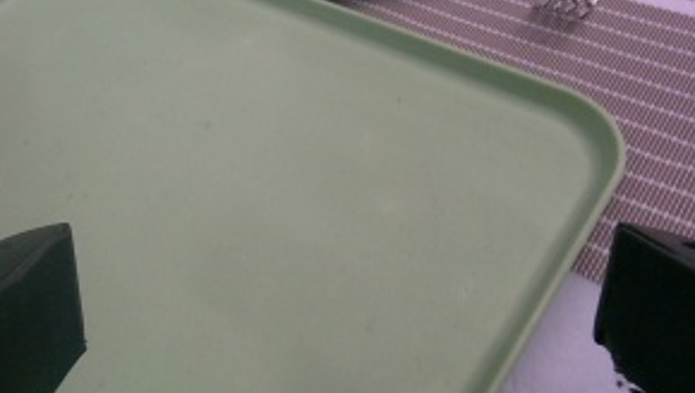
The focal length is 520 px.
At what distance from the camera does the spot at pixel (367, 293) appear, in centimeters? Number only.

19.5

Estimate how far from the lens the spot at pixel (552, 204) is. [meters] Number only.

0.209

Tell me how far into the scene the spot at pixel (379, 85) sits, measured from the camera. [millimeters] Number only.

251

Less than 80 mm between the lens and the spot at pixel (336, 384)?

no

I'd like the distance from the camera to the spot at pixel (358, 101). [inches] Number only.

9.7

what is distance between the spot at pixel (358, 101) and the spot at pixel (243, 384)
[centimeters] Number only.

13.6

